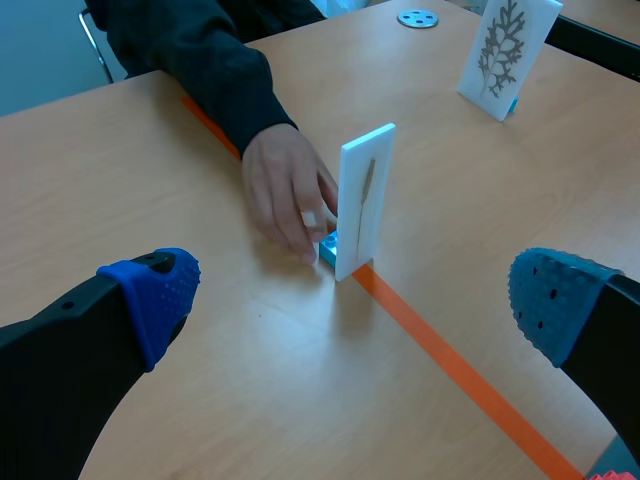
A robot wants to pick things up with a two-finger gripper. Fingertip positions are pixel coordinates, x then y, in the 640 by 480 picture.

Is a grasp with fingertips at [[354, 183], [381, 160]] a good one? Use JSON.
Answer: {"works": false, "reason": "too_narrow"}

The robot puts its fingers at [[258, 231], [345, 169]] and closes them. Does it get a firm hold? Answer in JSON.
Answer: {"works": false, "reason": "finger_hits_object"}

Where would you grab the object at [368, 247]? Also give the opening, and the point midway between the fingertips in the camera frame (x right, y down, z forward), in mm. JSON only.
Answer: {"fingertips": [[322, 190], [405, 152]], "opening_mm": 75, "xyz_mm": [31, -56, 284]}

